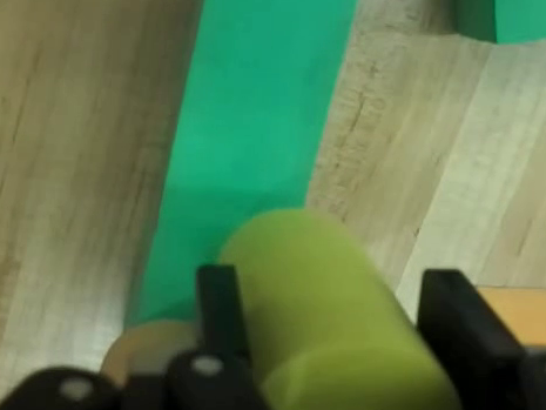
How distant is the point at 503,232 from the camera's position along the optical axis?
317mm

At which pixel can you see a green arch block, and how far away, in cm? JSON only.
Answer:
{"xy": [253, 74], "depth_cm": 21.7}

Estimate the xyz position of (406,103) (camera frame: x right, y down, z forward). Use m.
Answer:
(0.045, -0.034, 0.302)

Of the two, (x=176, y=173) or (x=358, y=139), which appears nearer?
(x=176, y=173)

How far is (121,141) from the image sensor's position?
29.6 centimetres

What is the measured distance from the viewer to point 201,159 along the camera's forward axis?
221 millimetres

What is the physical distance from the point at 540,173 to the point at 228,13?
148mm

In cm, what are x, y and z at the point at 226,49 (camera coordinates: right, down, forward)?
(-1.2, -3.8, 21.5)

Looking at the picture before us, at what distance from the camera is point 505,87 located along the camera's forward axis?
303mm

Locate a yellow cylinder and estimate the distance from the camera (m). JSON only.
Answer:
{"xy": [325, 323], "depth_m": 0.149}

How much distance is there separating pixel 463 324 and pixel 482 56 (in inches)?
6.66

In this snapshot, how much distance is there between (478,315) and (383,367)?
19 millimetres

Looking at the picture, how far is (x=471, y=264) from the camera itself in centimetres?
31.9

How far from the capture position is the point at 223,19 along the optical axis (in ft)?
0.698

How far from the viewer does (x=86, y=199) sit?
0.300m

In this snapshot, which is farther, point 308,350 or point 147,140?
point 147,140

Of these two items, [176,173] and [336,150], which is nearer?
[176,173]

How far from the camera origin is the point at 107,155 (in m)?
0.297
